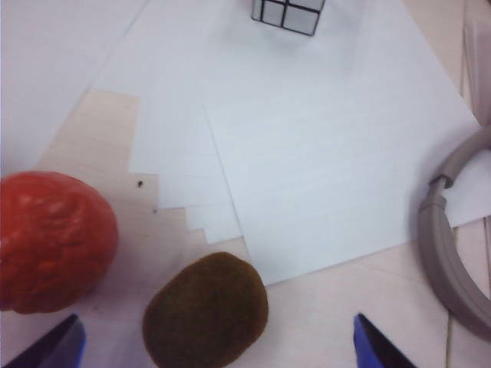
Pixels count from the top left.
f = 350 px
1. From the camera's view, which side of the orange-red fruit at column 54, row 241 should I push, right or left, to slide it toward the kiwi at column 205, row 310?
left
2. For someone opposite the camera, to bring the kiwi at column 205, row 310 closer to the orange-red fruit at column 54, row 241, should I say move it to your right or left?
right
